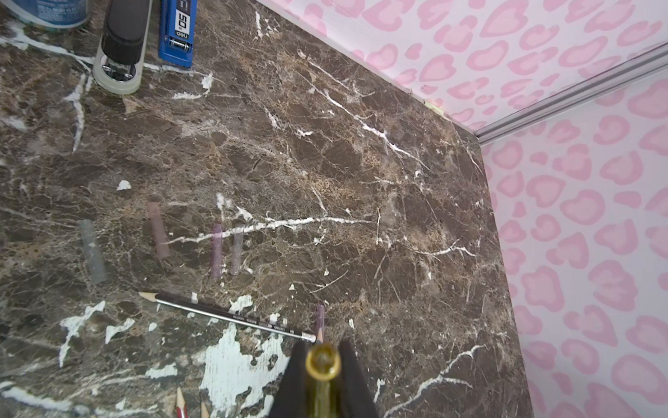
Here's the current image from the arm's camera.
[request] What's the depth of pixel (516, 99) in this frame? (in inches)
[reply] The camera is 27 inches from pixel (516, 99).
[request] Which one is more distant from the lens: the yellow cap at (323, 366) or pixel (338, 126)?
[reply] My answer is pixel (338, 126).
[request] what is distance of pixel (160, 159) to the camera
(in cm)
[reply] Its depth is about 27 centimetres.
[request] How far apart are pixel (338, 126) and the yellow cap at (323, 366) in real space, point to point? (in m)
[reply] It comes to 0.39 metres.
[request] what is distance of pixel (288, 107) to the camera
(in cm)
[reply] It's about 38 centimetres away.
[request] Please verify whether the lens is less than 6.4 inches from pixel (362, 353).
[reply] no
